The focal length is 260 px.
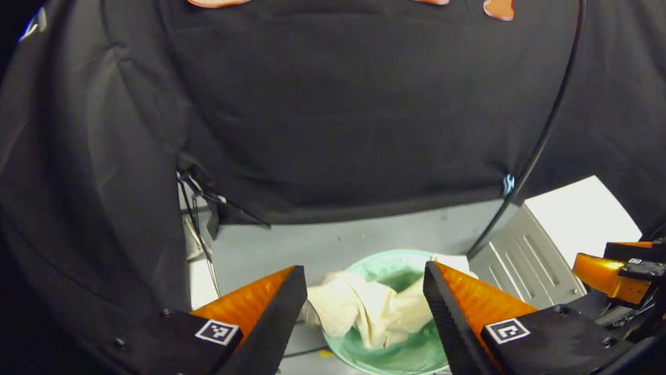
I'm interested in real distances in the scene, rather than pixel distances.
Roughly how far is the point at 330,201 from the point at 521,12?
1.199 m

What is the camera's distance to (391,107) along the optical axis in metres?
0.758

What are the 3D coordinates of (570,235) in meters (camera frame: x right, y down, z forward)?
(0.765, 0.222, 0.531)

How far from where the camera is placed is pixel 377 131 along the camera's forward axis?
83.0cm

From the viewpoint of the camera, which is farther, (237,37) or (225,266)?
(225,266)

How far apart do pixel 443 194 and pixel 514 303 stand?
3.845 feet

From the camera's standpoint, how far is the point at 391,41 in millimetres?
580

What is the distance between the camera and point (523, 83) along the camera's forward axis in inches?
27.21

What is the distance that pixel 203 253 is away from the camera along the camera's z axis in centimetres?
111.8

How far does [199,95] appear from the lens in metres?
0.708

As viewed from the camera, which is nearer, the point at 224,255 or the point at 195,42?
the point at 195,42

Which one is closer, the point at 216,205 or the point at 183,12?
the point at 183,12

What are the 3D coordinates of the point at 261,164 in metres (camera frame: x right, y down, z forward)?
(-0.283, -0.096, 0.950)

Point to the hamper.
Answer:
[403, 353]

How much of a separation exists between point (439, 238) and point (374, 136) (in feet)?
2.738

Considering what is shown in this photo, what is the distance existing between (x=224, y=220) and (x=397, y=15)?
51.27 inches

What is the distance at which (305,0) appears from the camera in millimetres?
484

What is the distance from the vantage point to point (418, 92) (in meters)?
0.714
